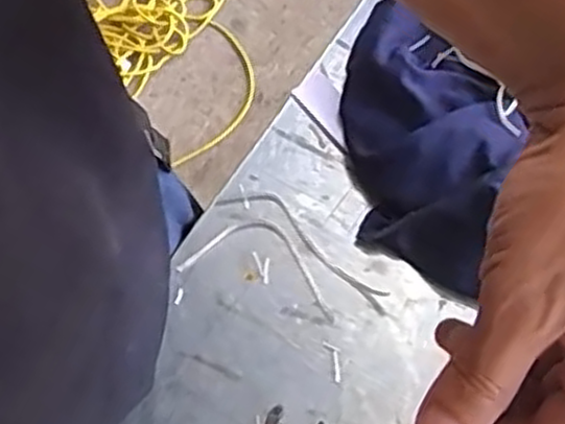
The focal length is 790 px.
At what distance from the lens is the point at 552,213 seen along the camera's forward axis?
8.73 inches

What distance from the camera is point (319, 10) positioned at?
173.3cm

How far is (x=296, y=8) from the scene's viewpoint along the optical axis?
1.75m

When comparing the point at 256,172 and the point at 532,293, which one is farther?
the point at 256,172

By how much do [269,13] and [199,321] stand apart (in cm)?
129.7

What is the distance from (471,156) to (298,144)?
0.14 metres

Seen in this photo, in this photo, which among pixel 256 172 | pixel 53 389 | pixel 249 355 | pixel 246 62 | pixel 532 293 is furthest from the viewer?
pixel 246 62

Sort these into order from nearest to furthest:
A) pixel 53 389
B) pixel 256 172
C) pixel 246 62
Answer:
pixel 53 389 → pixel 256 172 → pixel 246 62

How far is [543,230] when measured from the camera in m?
0.22

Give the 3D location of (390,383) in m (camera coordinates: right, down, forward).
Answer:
(0.074, 0.118, 0.536)

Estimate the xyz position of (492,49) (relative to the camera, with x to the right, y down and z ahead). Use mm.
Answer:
(66, -51, 247)

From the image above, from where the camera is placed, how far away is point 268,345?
1.822ft

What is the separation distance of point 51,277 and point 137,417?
21.3cm

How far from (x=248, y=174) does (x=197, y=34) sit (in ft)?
3.81

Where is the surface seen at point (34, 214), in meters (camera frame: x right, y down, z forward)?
(-0.099, 0.001, 0.329)

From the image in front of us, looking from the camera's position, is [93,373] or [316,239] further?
[316,239]

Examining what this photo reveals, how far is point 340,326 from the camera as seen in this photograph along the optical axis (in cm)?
55.8

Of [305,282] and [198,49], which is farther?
[198,49]

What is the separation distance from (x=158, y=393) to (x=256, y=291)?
0.325 feet

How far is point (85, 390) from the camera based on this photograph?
1.288ft

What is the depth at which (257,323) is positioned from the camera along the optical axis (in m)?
0.56

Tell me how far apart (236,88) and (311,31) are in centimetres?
21.2

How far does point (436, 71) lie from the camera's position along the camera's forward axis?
24.18 inches
